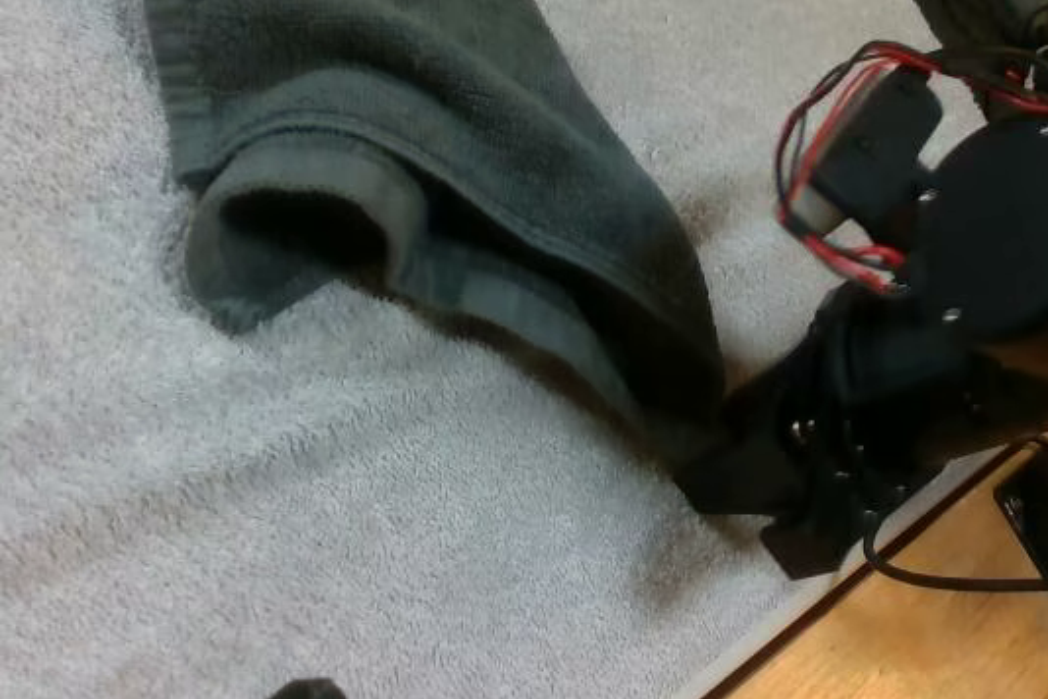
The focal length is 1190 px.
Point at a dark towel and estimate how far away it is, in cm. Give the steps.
Position in the image: (377, 105)
Edge pixels: (177, 172), (644, 172)
Apparent span = 644 − 177 = 467 px
Real span ≈ 16.3 cm
Distance = focal length × real span / apparent span = 1190 × 16.3 / 467 = 41.5 cm
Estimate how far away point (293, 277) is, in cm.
40.3
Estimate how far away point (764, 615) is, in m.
0.47
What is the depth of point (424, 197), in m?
0.42
